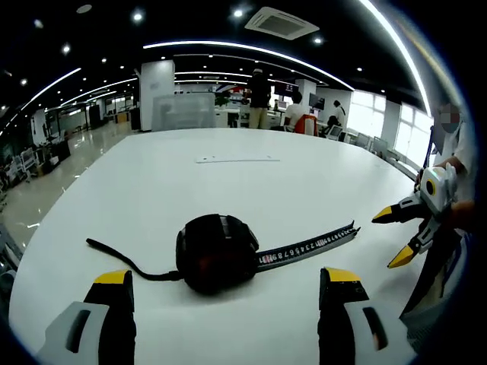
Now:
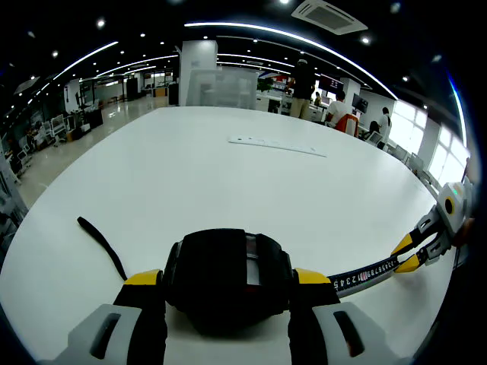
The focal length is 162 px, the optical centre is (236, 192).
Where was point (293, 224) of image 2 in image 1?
[257, 216]
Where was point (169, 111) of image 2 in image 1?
[137, 139]
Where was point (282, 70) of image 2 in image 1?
[238, 81]
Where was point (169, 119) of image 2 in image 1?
[140, 147]
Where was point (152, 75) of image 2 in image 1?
[113, 101]
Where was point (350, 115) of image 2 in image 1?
[307, 115]
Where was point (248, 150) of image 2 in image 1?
[214, 166]
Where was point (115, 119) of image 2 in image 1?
[81, 149]
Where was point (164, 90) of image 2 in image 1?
[126, 115]
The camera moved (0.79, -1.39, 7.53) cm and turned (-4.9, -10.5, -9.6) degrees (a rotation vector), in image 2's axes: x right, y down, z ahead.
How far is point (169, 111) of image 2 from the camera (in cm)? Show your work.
Match in image 1: (137, 139)
Lens distortion: too large to triangulate
Depth ≈ 69.2 cm
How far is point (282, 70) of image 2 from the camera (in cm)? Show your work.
Match in image 1: (238, 81)
Lens distortion: too large to triangulate
Depth ≈ 475.8 cm
